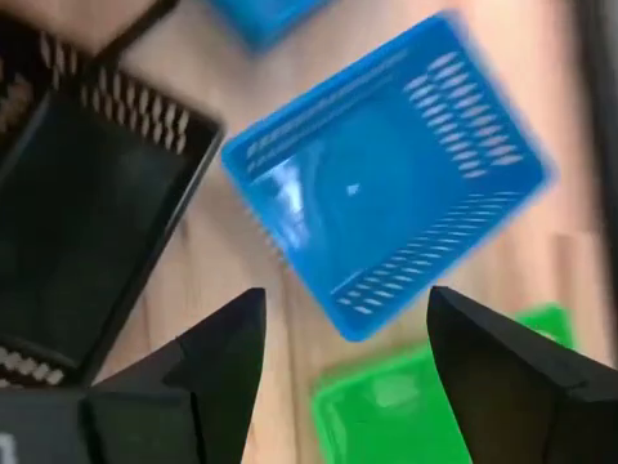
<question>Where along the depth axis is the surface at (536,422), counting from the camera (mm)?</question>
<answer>64 millimetres</answer>
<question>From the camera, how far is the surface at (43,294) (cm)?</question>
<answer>22.2 centimetres</answer>
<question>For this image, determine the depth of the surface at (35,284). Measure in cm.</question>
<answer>22.2 centimetres</answer>
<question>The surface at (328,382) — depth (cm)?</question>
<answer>26.1 centimetres</answer>
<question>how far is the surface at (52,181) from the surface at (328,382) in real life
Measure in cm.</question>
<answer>19.9 centimetres</answer>
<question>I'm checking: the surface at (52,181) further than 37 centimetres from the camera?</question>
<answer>No</answer>
